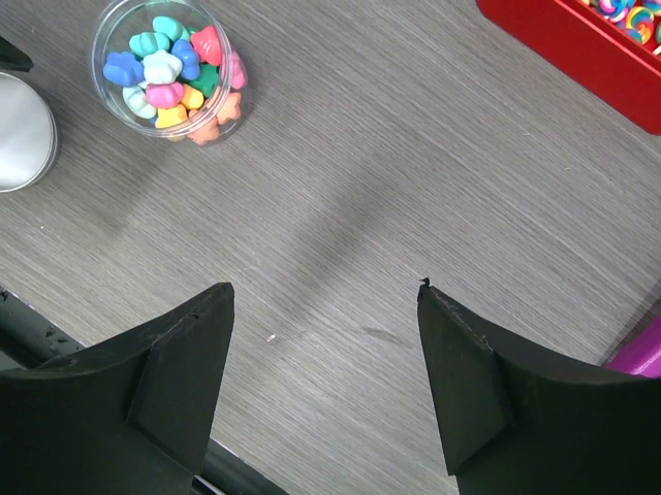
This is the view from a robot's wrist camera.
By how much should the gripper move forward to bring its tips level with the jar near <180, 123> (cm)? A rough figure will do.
About 15 centimetres
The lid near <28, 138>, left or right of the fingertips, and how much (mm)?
Left: 223 millimetres
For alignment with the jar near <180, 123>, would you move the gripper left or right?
Left
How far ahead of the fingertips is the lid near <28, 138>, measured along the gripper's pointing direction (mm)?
About 168 millimetres
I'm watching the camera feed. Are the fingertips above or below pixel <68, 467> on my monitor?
Above
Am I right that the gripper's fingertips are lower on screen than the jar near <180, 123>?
Yes
